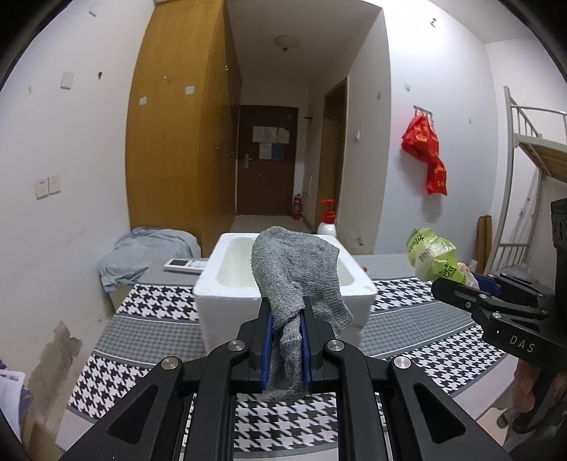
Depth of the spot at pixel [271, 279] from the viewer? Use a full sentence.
From where the picture was taken, the spot at pixel [271, 279] is about 0.119 metres away.

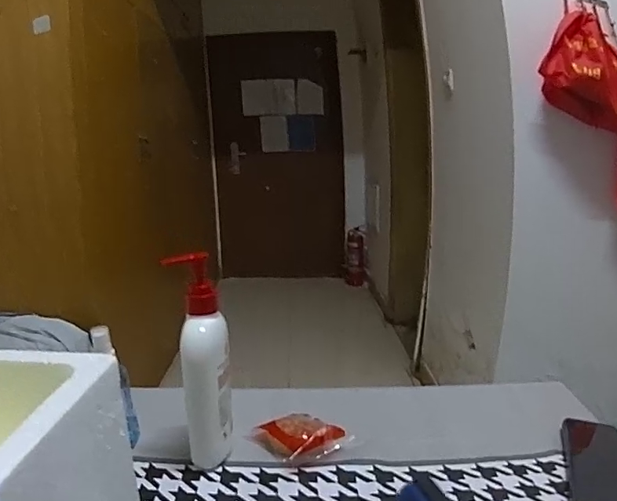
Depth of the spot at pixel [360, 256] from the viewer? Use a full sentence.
From where the picture was taken, the spot at pixel [360, 256] is about 3.878 metres away.

